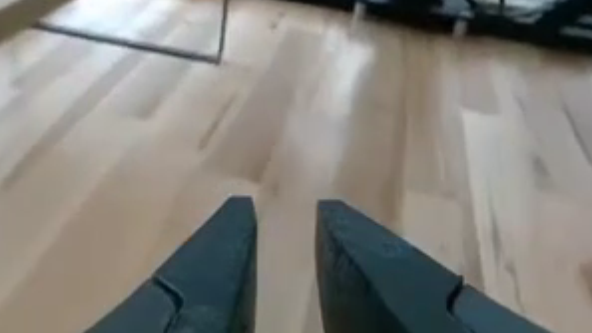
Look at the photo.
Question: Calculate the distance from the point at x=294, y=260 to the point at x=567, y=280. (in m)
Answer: 0.153 metres.

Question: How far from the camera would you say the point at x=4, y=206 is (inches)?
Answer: 13.5 inches.

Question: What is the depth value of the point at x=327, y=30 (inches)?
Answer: 26.6 inches.

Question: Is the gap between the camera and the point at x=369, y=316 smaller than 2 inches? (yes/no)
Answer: No.

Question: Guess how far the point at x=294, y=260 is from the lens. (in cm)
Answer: 35.0 centimetres.

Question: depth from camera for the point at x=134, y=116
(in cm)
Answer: 45.4 centimetres.

